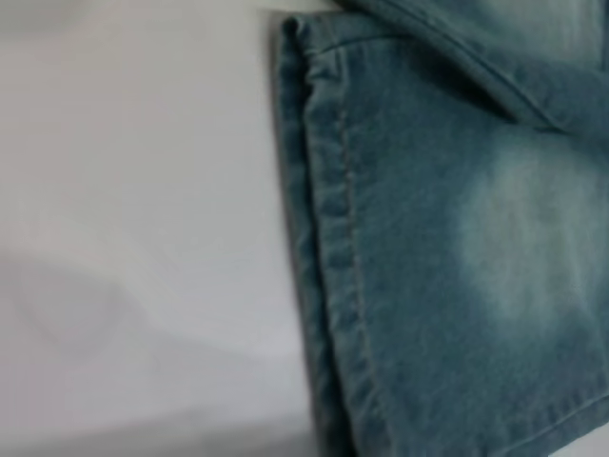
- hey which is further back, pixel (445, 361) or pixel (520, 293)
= pixel (520, 293)
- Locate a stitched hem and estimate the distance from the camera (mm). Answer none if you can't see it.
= (328, 239), 186 mm
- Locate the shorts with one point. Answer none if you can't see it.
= (457, 239)
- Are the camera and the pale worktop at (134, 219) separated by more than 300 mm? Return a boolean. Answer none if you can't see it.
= false
